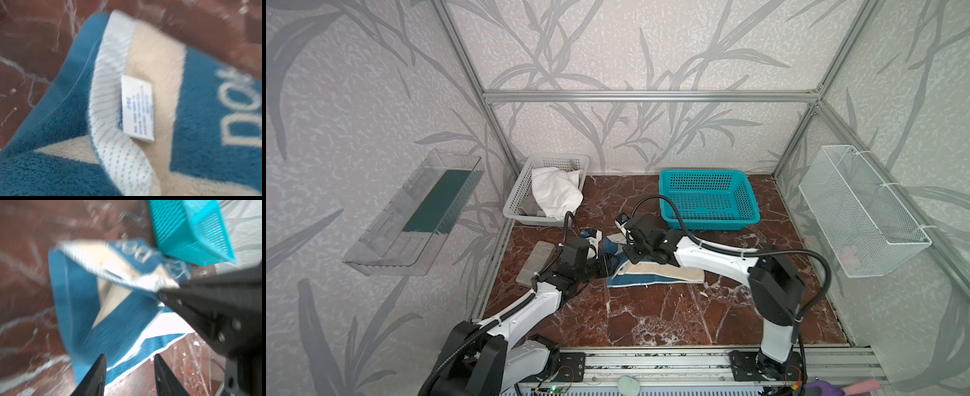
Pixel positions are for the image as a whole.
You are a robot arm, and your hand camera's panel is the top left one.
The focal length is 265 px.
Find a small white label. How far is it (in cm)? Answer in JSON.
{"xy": [137, 107], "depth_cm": 14.5}
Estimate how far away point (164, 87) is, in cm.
16.0
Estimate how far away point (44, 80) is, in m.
0.206
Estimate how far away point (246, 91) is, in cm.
16.9
